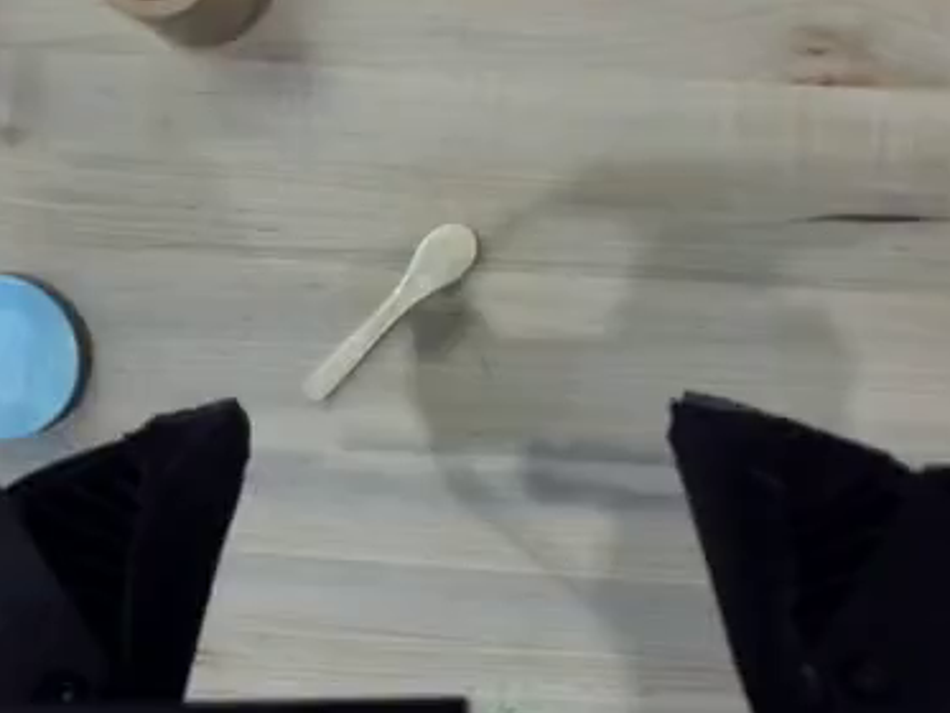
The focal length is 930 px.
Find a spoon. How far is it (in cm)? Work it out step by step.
Position in the image: (444, 261)
Edge pixels: (306, 395), (470, 231)
Size in pixels = √((470 − 306)² + (395 − 231)²) = 232 px
Actual size ≈ 11.0 cm
Distance from the camera = focal length × actual size / size in pixels = 930 × 11.0 / 232 = 44.1 cm
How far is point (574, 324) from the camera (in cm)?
43.7
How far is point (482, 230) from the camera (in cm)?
43.5
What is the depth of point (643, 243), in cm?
43.2
